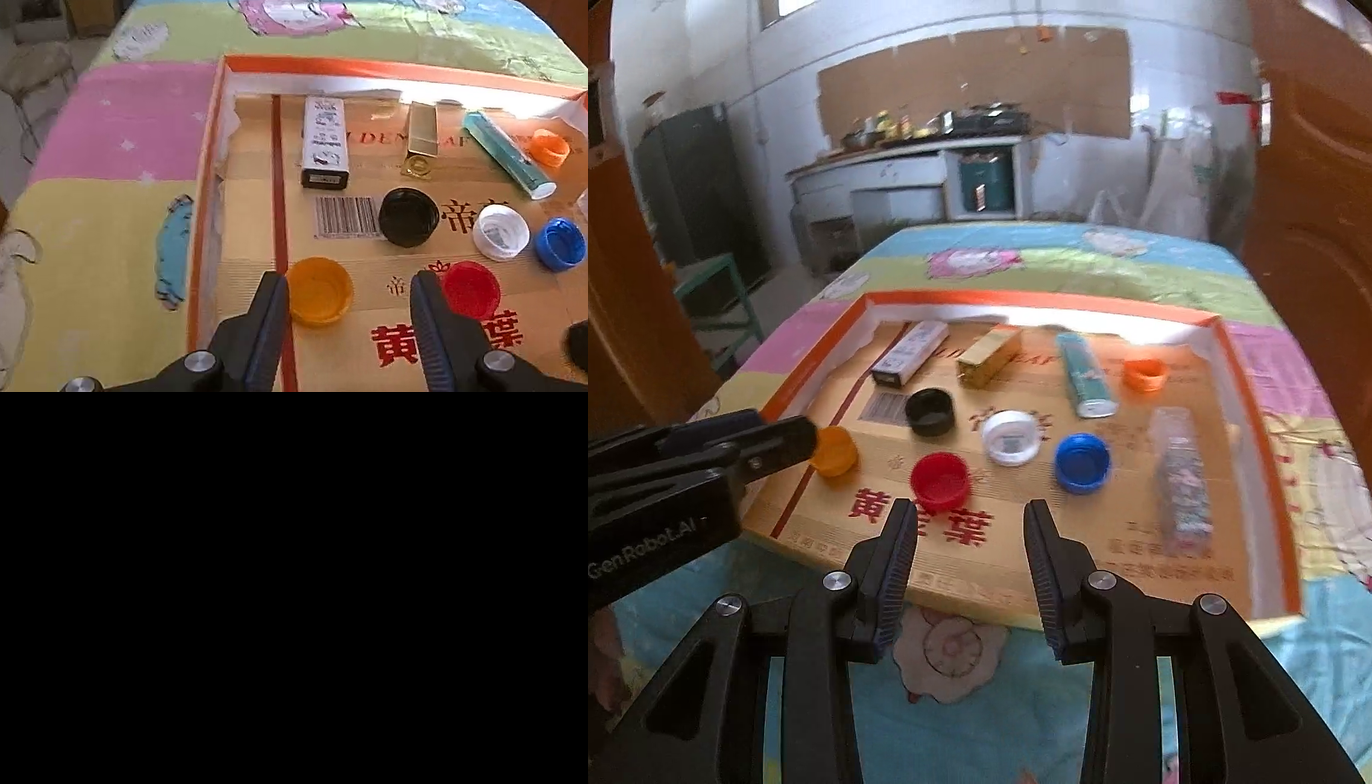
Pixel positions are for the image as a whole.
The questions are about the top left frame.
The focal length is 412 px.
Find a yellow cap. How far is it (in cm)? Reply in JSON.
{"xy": [320, 289], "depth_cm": 17.6}
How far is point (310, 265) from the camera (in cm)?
17.8
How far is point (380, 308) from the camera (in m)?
0.180
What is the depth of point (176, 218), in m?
0.198
